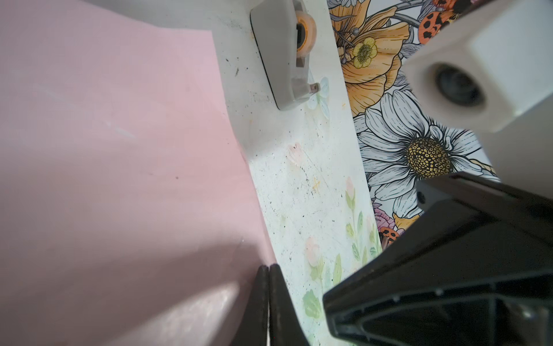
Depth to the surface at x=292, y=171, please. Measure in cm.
Approx. 26.4 cm

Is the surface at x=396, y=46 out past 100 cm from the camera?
No

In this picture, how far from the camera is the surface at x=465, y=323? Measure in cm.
Approx. 8.7 cm

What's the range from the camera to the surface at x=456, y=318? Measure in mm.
Approx. 90 mm

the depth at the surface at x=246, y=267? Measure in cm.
Approx. 9.1 cm

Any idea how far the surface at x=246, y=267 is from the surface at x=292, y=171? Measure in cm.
Approx. 18.2 cm

